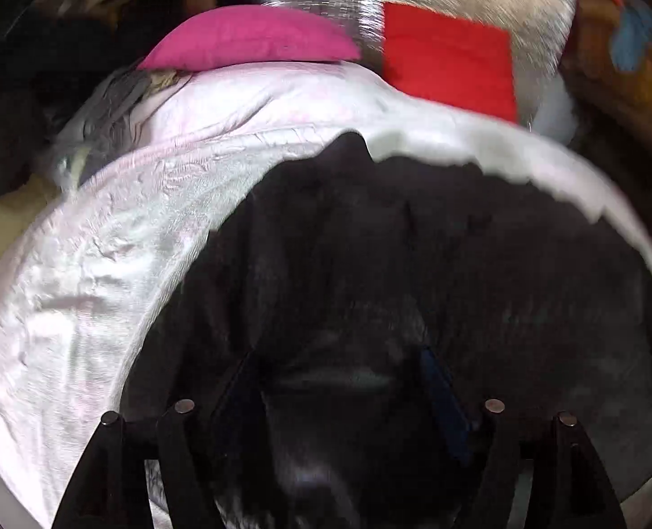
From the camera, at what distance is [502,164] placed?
318 mm

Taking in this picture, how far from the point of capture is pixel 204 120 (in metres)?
0.409

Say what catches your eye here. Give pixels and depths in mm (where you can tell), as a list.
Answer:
- white bedspread [113,263]: 185 mm
- large black garment [428,263]
- pink pillow [247,38]
- red cushion [447,55]: 531 mm

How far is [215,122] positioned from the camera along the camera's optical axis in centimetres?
40.8

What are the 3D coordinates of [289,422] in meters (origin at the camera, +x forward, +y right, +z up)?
(0.104, -0.016, -0.067)

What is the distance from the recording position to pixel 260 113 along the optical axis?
40.9 centimetres

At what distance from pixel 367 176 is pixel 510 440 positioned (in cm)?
22.6

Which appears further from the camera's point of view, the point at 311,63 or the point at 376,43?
the point at 376,43

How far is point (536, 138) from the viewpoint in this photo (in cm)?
45.4

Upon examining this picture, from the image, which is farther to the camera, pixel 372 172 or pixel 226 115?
pixel 226 115

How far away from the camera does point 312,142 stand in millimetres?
381

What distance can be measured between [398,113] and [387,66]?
0.308 meters

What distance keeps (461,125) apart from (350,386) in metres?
0.460

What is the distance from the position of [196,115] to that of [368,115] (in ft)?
0.991

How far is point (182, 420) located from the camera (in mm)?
61

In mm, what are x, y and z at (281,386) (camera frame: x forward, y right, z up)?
(116, -21, -55)

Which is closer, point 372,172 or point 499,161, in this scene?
point 372,172

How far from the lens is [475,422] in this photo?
0.060m
